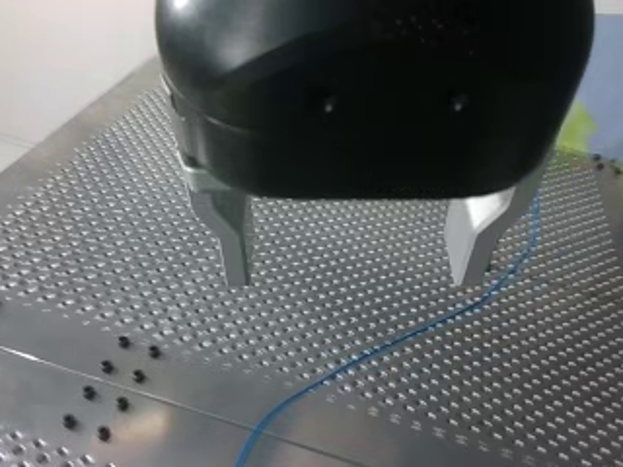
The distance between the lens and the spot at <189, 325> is 57.5 cm.
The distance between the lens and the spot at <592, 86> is 125.8 cm.
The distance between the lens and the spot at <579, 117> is 102.8 cm.
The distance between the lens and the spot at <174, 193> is 74.2 cm.
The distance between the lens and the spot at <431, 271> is 70.2 cm.
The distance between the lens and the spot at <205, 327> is 57.5 cm.
